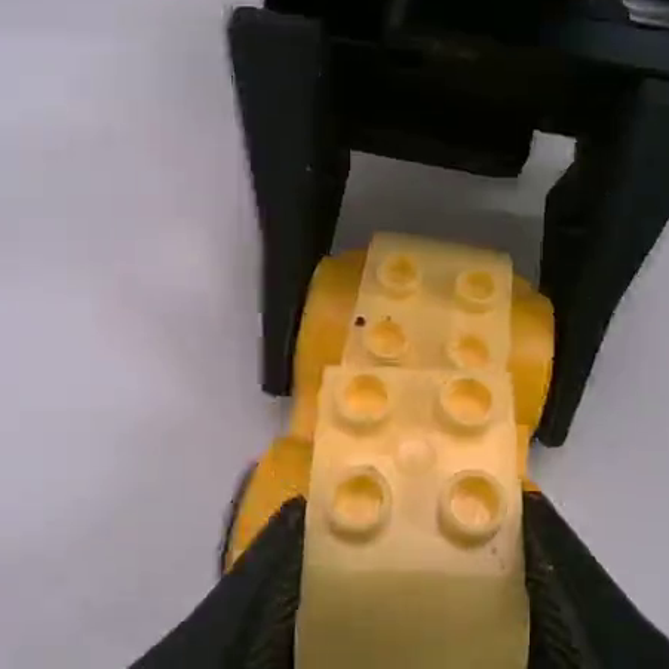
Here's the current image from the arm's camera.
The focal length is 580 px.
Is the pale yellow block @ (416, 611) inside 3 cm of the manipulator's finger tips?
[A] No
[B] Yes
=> B
